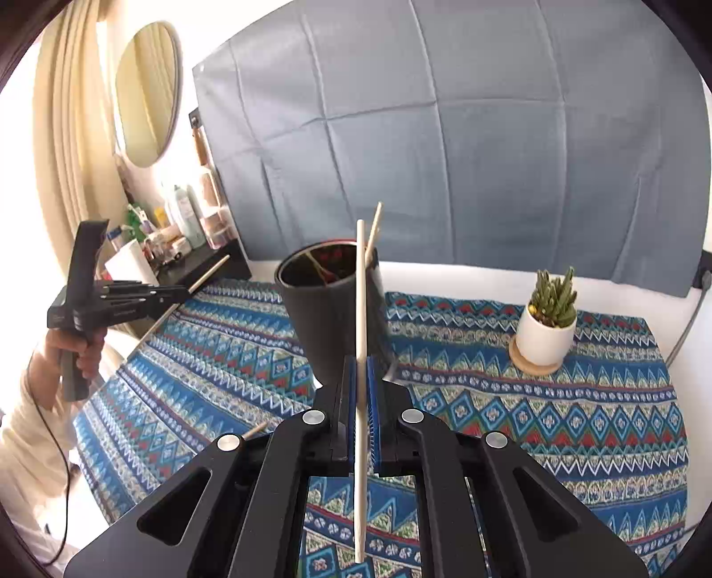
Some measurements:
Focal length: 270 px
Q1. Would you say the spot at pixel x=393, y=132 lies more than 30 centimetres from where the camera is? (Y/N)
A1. Y

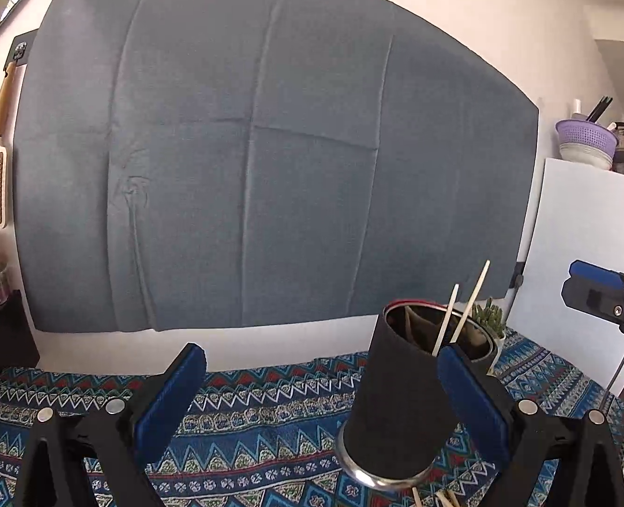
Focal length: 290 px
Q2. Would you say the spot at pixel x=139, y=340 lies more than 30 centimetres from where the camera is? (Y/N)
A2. Y

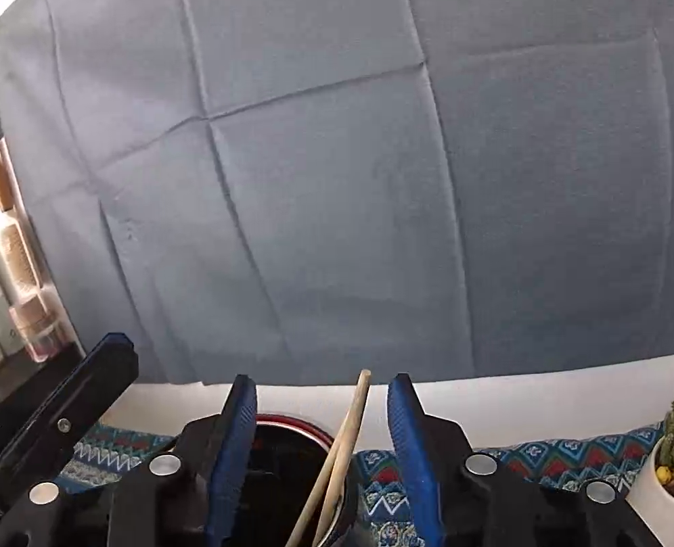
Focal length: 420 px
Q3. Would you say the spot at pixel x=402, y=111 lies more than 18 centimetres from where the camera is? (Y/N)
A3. Y

